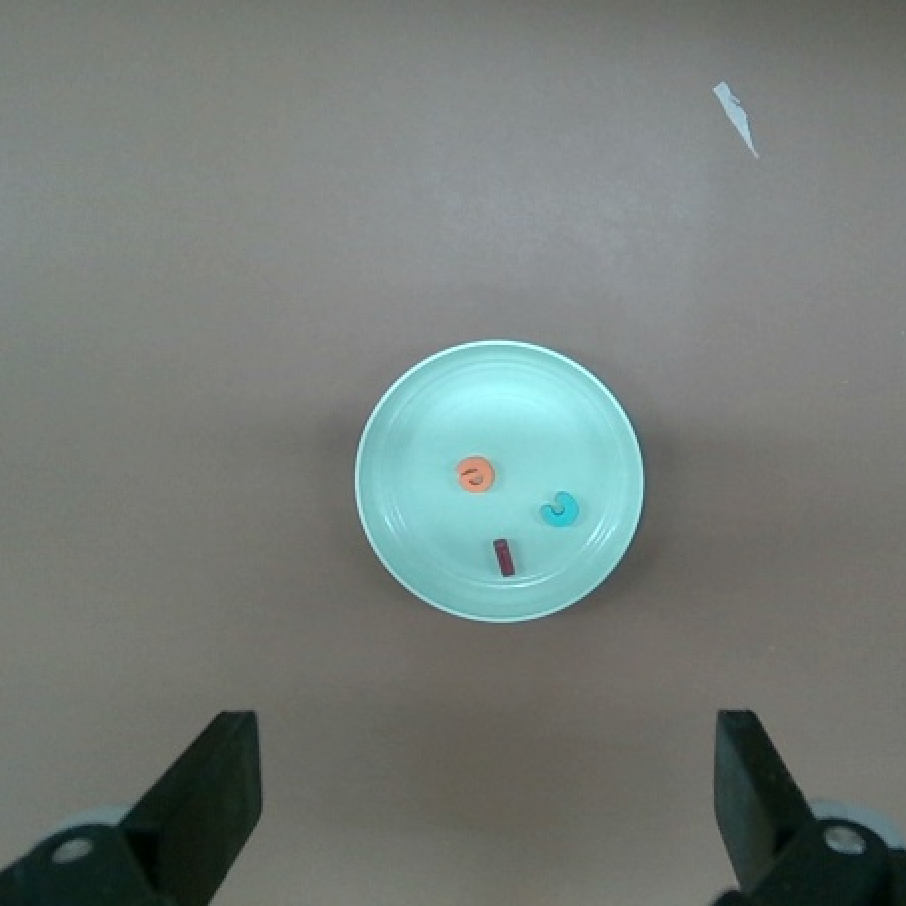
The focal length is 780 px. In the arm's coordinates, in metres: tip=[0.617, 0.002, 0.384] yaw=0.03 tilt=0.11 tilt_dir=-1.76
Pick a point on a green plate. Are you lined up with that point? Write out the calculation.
Green plate: at (513, 406)
Where the gripper would land: (537, 417)
Gap right in the image ≈ -0.017 m
Gap up in the image ≈ 0.009 m
Image right, in the arm's axes = (cos(yaw), sin(yaw)) = (cos(0.03), sin(0.03)) = (1.000, 0.030)
Image up, in the arm's axes = (-sin(yaw), cos(yaw)) = (-0.030, 1.000)
Move = gap right × image right + gap up × image up = -0.017 × (1.000, 0.030) + 0.009 × (-0.030, 1.000) = (-0.017, 0.008) m
Target = tip + move = (0.617, 0.002) + (-0.017, 0.008) = (0.600, 0.010) m
Length of the move = √((-0.017)² + 0.008²) = 0.019 m
Lined up (within 0.02 m)? 0.019 < 0.02, so yes
